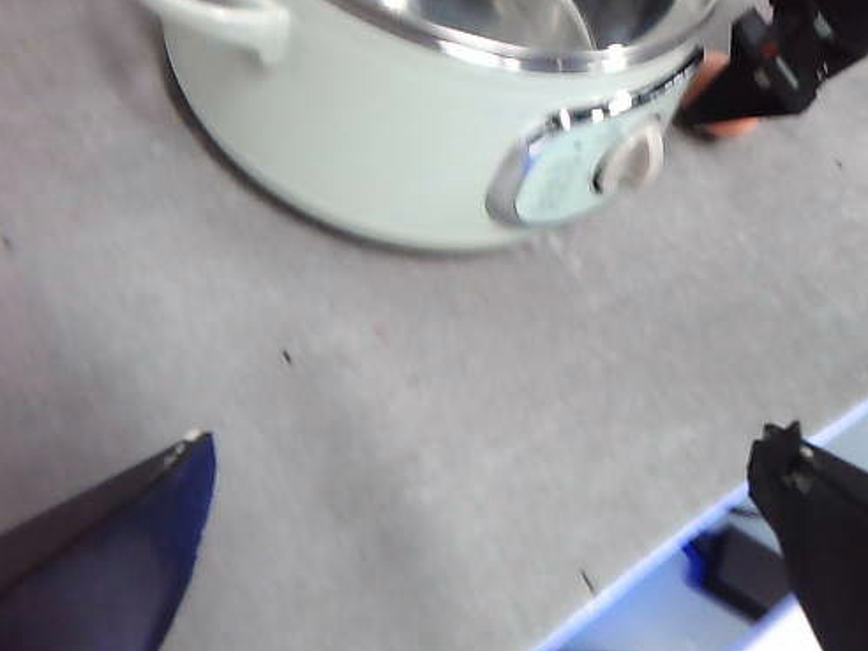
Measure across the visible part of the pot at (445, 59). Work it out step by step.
Real size ≈ 23.1 cm
Opposite edges: (170, 59), (697, 59)
Size in the image = 697 - 170 = 527 px
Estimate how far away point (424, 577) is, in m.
0.320
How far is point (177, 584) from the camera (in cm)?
11.6
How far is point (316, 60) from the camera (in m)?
0.290
